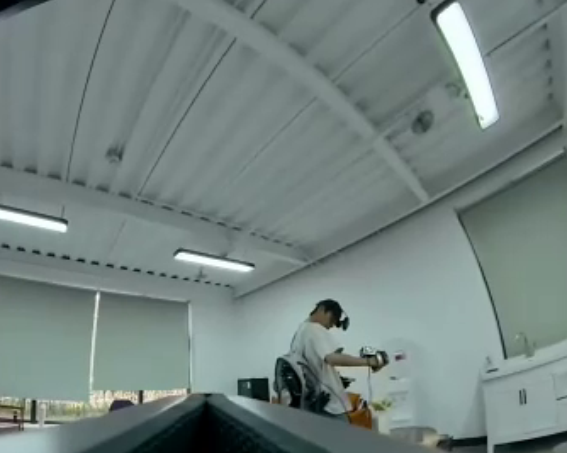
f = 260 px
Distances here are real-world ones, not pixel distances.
Euclidean distance pixel column 286, row 233 to pixel column 70, row 389: 3.9 meters
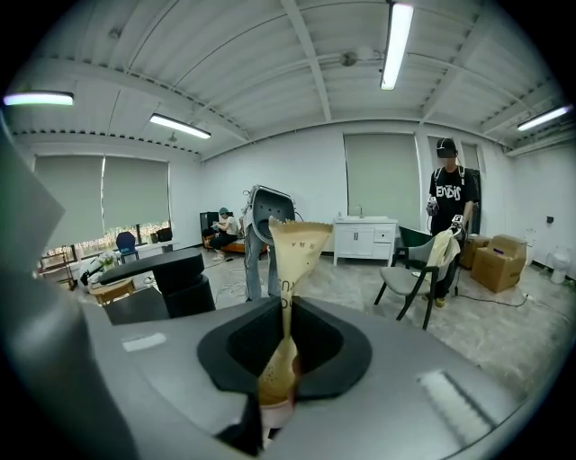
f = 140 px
Euclidean distance pixel column 207, row 128 to pixel column 324, row 260: 3.7 meters
